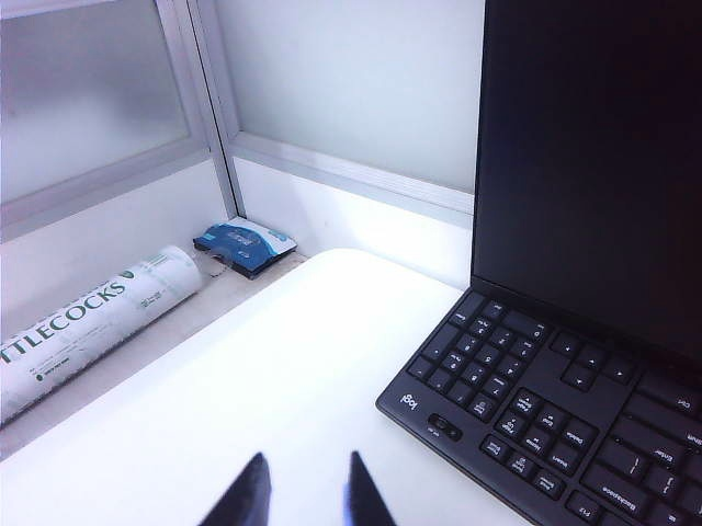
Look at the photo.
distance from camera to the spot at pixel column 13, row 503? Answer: Looks like 36.6 cm.
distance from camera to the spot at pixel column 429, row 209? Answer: Looks like 52.0 cm.
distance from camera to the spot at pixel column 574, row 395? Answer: Looks like 35.8 cm.
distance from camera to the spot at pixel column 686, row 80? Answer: Looks like 24.1 cm.
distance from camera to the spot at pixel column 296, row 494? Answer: Looks like 35.6 cm.
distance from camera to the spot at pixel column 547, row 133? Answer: Looks like 30.2 cm.
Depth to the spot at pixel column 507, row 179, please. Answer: 33.9 cm.
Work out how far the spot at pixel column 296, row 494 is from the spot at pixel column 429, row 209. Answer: It's about 29.9 cm.
